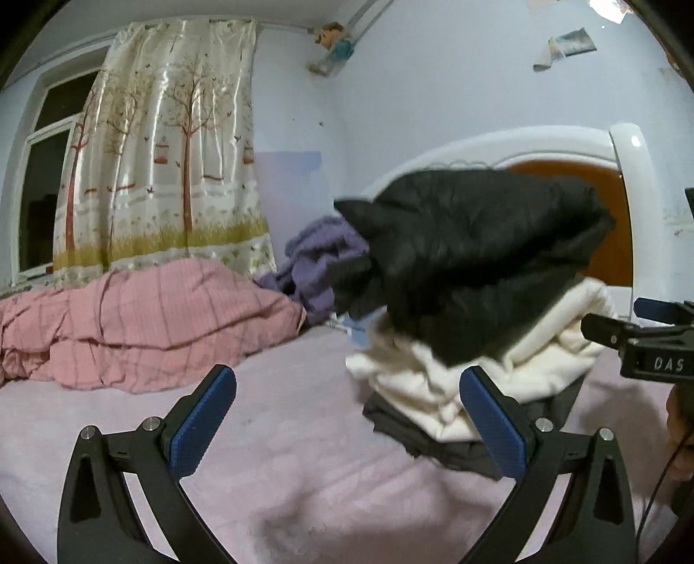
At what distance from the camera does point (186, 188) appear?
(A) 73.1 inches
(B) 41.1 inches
(B)

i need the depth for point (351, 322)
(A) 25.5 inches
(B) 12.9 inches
(A)

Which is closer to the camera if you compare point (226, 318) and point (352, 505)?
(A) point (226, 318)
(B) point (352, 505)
(B)

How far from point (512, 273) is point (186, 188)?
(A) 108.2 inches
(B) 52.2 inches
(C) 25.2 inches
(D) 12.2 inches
(B)

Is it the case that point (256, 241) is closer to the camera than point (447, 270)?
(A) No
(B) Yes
(A)

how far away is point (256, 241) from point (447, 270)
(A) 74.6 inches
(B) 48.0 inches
(B)

